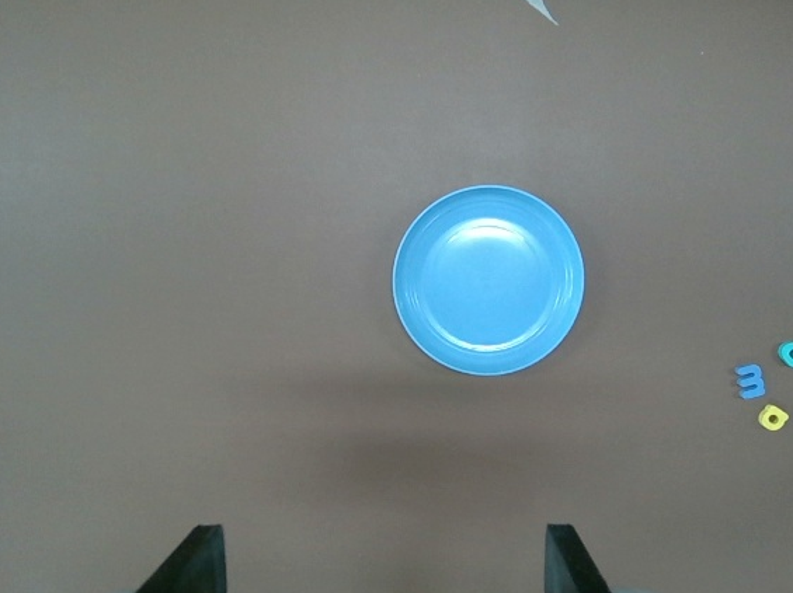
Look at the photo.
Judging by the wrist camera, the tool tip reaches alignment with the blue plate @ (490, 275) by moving up.
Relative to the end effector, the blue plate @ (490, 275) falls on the right.
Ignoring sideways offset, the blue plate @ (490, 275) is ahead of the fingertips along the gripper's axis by 42.6 cm.
